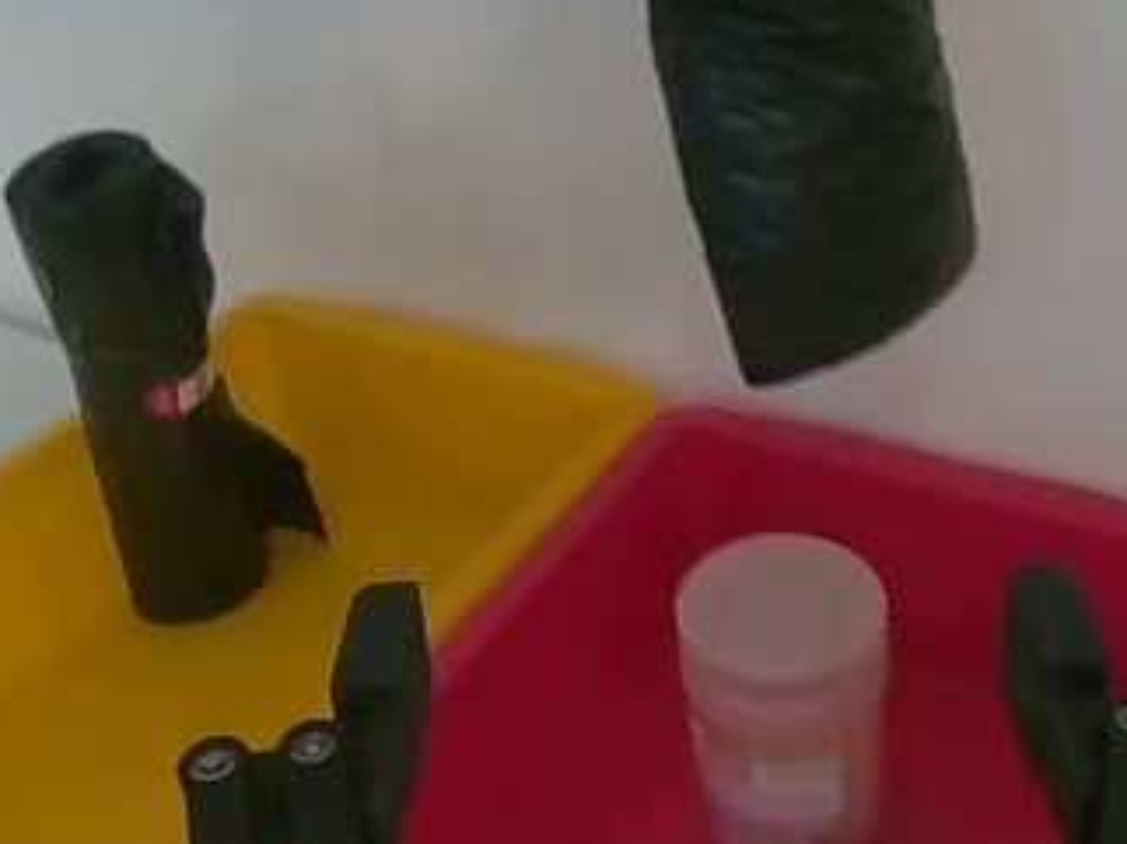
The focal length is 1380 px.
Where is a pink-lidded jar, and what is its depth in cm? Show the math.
Location: (782, 614)
Edge pixels: (694, 716), (880, 716)
Apparent span = 880 - 694 = 186 px
True span ~ 4.3 cm
Depth = focal length * true span / apparent span = 1380 * 4.3 / 186 = 31.9 cm
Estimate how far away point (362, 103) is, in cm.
46.7
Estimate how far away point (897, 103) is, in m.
0.240
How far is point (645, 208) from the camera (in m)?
0.424
